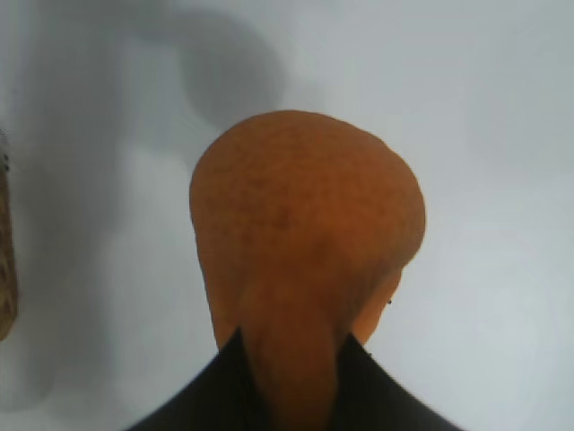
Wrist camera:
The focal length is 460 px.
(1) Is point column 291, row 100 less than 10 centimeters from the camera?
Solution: No
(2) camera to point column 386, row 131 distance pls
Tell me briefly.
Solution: Estimated at 26.4 centimeters.
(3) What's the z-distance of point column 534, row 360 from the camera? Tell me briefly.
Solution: 27.1 centimeters, roughly.
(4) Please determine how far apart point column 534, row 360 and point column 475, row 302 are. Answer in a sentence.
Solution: The distance is about 4.8 centimeters.
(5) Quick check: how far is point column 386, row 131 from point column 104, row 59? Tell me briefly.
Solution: Around 17.3 centimeters.
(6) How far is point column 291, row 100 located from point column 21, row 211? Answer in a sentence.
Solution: My estimate is 18.6 centimeters.
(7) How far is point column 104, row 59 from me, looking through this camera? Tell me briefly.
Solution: 27.8 centimeters or so.
